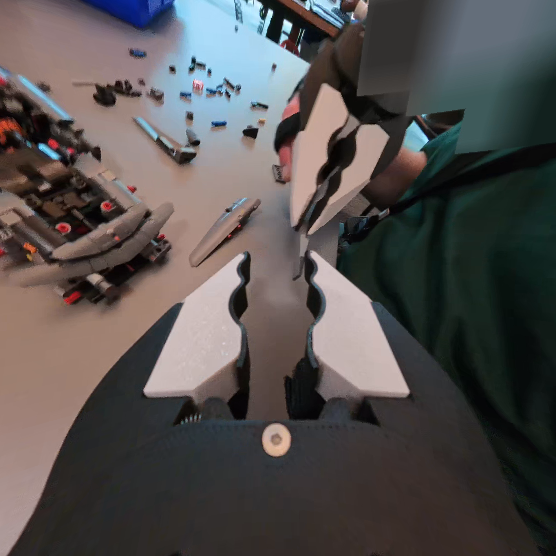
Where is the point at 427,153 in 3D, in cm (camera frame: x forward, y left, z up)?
(29.0, -18.6, 15.5)

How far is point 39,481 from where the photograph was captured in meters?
0.13

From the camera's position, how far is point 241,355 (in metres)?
0.07

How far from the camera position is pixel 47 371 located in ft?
0.49

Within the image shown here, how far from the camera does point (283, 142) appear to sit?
199 millimetres

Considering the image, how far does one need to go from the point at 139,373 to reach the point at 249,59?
632 mm

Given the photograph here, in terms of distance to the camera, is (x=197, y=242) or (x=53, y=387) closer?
(x=53, y=387)

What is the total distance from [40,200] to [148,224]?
0.07 metres

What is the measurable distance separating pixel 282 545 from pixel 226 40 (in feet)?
2.31

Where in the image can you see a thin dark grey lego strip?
(299, 261)

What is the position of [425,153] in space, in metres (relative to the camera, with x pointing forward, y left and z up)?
(0.291, -0.184, 0.155)

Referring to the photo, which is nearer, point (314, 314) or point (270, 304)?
point (314, 314)

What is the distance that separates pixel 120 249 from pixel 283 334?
0.488 ft

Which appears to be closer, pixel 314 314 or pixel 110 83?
pixel 314 314

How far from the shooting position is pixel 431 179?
0.798 ft

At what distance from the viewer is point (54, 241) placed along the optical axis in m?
0.15

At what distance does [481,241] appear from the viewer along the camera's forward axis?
0.573 feet

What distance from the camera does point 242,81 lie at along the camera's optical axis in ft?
1.38
